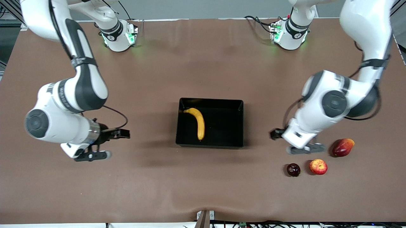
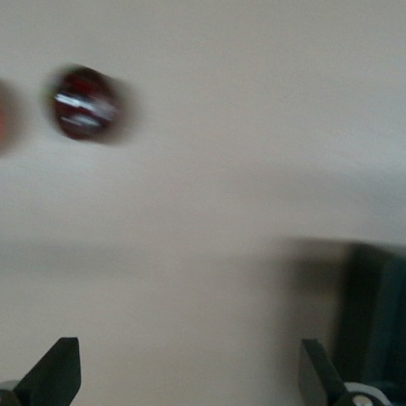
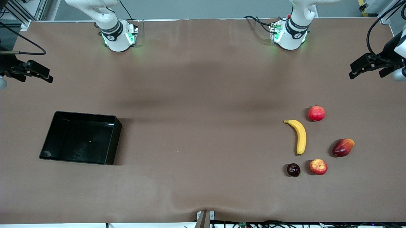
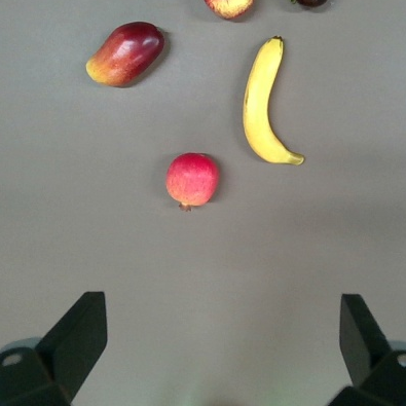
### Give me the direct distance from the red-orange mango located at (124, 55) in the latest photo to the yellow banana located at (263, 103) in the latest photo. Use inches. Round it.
Roughly 8 inches.

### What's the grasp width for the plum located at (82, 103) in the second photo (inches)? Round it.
Roughly 2 inches.

